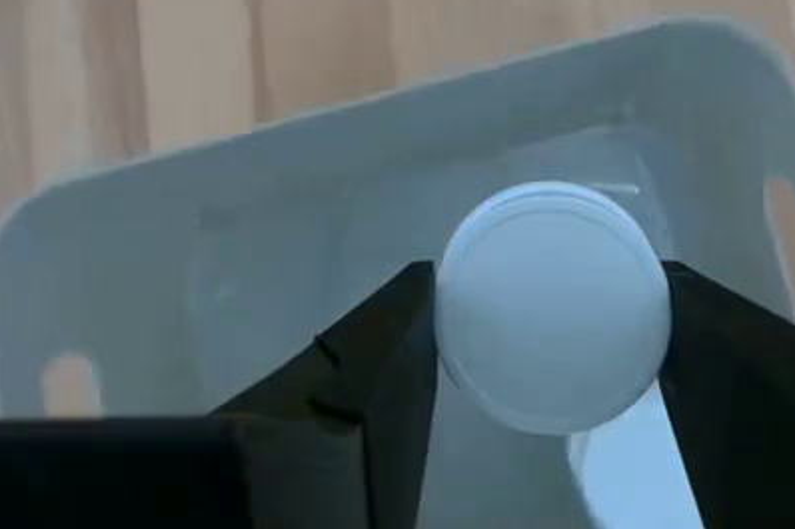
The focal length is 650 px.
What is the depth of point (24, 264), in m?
0.158
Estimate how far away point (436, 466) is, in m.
0.214
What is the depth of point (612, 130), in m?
0.223
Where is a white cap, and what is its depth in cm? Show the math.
Location: (552, 302)
Endpoints: (553, 182), (553, 432)
Size in pixels = 432 - 182 = 250 px
Real size ≈ 3.6 cm
Depth = focal length · real size / size in pixels = 650 · 3.6 / 250 = 9.4 cm
